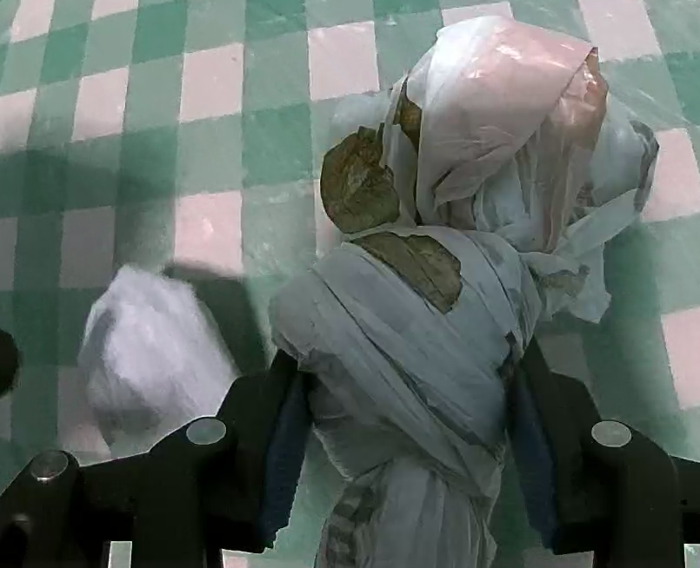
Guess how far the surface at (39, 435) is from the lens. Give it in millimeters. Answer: 198 millimeters
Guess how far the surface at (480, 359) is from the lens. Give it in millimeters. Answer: 91 millimeters
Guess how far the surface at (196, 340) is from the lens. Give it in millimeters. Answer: 158 millimeters
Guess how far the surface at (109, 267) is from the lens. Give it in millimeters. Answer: 209 millimeters
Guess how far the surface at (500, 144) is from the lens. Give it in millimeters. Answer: 96 millimeters
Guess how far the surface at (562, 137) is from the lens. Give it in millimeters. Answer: 98 millimeters
